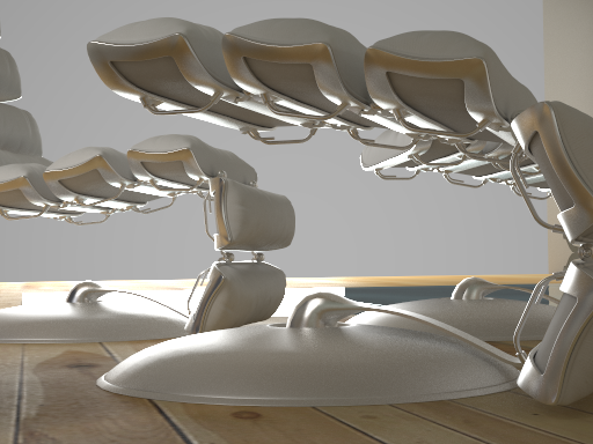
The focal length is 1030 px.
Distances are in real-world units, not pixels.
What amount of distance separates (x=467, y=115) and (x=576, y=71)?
786 cm

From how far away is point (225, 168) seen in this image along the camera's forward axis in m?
2.09

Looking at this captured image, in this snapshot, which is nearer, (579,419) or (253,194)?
(579,419)

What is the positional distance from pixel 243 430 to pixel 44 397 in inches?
13.2

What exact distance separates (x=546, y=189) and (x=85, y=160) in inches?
43.3

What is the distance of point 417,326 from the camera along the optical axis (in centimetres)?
192

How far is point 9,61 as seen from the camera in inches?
95.5

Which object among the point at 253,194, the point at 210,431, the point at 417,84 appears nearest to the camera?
the point at 210,431

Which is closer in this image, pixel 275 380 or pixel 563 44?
pixel 275 380

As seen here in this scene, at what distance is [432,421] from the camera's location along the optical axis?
96cm

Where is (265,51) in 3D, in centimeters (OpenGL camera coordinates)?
(-3, 18, -107)

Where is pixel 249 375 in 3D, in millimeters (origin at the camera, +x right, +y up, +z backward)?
(-51, -166, -1111)

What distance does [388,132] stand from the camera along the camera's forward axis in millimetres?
2194

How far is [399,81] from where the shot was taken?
1046mm

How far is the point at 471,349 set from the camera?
126 centimetres

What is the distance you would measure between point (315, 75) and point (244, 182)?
1.20 meters

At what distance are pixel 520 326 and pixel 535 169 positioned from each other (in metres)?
1.00

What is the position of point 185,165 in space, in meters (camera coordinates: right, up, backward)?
(-0.20, 0.10, -1.88)

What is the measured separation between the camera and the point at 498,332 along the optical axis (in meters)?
1.87

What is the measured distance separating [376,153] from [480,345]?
1018mm

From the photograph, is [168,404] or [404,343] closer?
[168,404]

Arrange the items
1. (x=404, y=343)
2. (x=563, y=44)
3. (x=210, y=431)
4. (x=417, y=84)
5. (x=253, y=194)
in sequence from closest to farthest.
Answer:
(x=210, y=431) < (x=417, y=84) < (x=404, y=343) < (x=253, y=194) < (x=563, y=44)

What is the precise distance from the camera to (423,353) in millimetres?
1182
